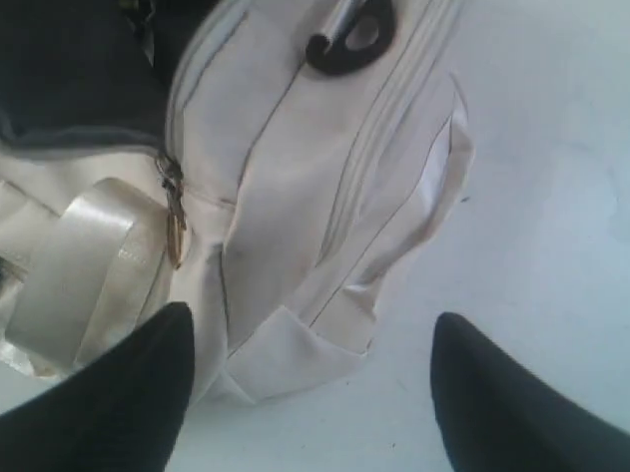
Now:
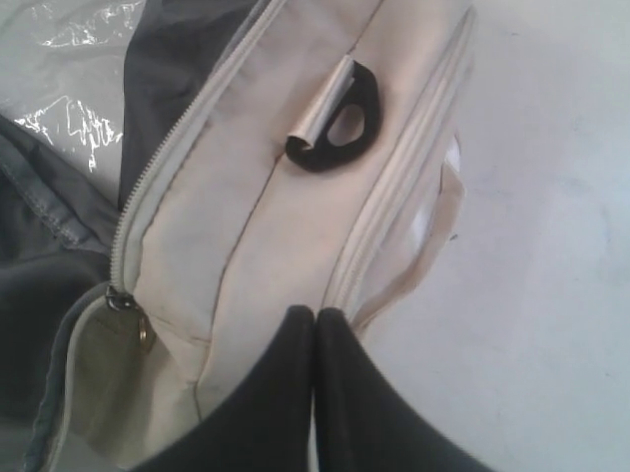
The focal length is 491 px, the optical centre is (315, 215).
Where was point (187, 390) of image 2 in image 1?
[212, 258]
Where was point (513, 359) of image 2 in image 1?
[528, 315]
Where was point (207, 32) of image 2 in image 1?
out of view
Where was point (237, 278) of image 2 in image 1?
[261, 155]
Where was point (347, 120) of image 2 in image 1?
[363, 30]
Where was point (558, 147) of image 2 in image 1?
[563, 117]
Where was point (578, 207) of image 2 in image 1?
[586, 171]
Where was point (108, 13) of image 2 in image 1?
out of view
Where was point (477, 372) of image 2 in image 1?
[492, 327]
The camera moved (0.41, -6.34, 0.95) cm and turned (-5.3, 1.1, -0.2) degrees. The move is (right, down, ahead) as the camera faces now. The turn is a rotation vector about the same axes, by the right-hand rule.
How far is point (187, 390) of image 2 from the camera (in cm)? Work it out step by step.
Match in image 1: (212, 258)
Lens distortion: small
Without the rotation = (212, 258) rotated by (5.3, -1.1, 0.2) degrees = (202, 212)
Shift in y = 212 - 390 = -178 px
Pixels from centre = 212 - 215 = -3 px
Depth = (focal length × move down - pixels from centre × move ahead) / shift = (491 × (-6.34) - (-3) × 0.95) / (-178) = (-3112.94 - (-2.85)) / (-178) = -3110.09 / (-178) = 17.5 cm
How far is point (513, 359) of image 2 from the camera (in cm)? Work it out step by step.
Match in image 1: (528, 315)
Lens distortion: small
Without the rotation = (528, 315) rotated by (5.3, -1.1, 0.2) degrees = (514, 269)
Shift in y = 269 - 359 = -90 px
Pixels from centre = 269 - 215 = 54 px
Depth = (focal length × move down - pixels from centre × move ahead) / shift = (491 × (-6.34) - 54 × 0.95) / (-90) = (-3112.94 - 51.3) / (-90) = -3164.24 / (-90) = 35.2 cm
